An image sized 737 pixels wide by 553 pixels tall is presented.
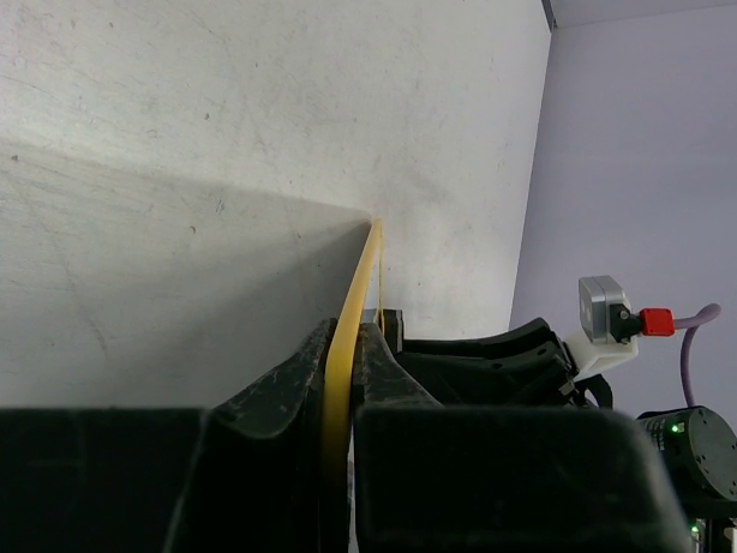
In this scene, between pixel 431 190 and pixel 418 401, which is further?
pixel 431 190

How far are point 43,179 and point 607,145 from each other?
834mm

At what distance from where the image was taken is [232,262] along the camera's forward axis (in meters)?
0.255

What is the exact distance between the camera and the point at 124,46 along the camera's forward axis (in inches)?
7.48

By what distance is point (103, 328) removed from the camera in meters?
0.198

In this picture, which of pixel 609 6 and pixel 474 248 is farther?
pixel 609 6

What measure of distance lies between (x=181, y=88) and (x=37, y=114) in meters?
0.065

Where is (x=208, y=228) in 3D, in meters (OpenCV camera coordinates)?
(-0.081, -0.024, 0.238)

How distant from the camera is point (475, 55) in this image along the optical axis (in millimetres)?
522

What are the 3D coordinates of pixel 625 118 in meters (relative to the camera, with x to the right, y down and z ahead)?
(0.430, -0.264, 0.785)

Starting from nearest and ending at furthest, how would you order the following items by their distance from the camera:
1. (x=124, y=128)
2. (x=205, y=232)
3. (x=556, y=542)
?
(x=556, y=542), (x=124, y=128), (x=205, y=232)

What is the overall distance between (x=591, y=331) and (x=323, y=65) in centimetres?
26.0

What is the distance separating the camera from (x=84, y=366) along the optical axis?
0.632 feet

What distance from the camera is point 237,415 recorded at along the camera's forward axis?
0.246ft

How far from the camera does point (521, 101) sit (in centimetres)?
69.9

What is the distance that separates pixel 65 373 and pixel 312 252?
0.163m

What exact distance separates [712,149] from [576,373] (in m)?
0.607

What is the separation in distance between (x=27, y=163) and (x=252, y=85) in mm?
121

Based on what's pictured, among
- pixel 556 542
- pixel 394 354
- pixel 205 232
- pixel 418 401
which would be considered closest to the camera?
pixel 556 542

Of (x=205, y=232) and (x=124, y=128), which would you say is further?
(x=205, y=232)

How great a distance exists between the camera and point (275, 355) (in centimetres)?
29.6

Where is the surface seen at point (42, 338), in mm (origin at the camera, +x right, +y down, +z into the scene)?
(-125, 24, 178)

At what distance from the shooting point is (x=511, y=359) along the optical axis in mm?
342
